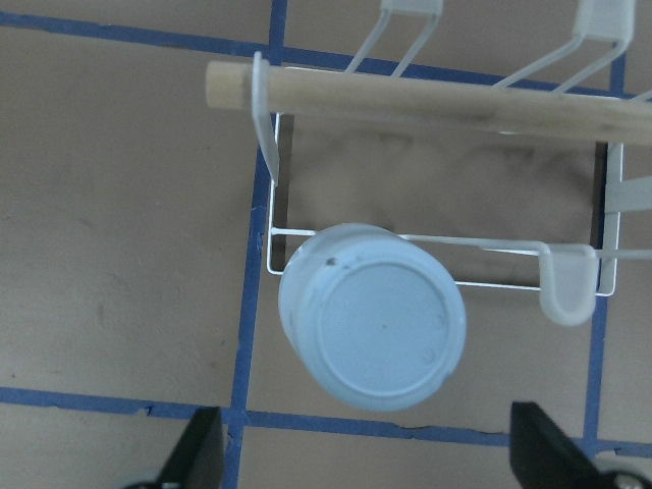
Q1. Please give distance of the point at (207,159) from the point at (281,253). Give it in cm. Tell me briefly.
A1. Straight line: 7.7cm.

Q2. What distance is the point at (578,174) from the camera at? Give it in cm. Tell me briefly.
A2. The depth is 31.9cm.

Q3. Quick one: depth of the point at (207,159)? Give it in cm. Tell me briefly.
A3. Roughly 30.5cm from the viewpoint.

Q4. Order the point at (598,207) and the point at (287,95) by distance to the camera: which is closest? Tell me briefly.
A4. That would be the point at (287,95).

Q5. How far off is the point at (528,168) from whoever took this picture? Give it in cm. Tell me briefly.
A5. Its depth is about 31.7cm.

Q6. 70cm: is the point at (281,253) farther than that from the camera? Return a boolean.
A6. False

